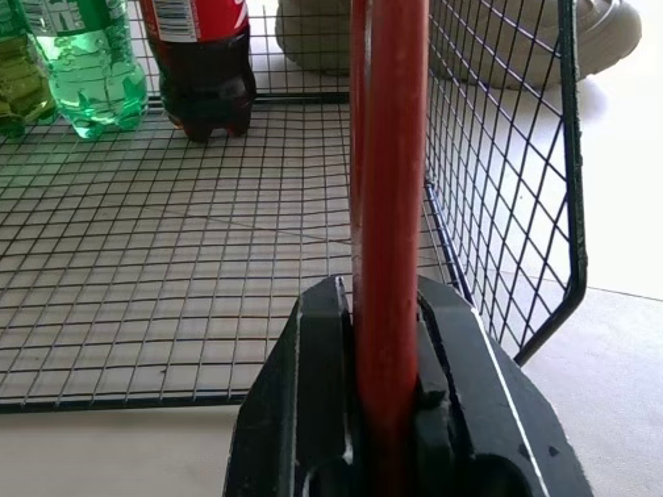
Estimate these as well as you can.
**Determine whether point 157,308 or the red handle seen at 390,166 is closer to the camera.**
The red handle seen at 390,166

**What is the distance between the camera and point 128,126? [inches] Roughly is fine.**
13 inches

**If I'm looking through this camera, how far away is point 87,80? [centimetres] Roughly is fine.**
31 centimetres

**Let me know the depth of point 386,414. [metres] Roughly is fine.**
0.06 metres

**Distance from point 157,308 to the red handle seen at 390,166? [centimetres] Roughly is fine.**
19 centimetres

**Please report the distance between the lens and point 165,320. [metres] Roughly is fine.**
0.22 metres

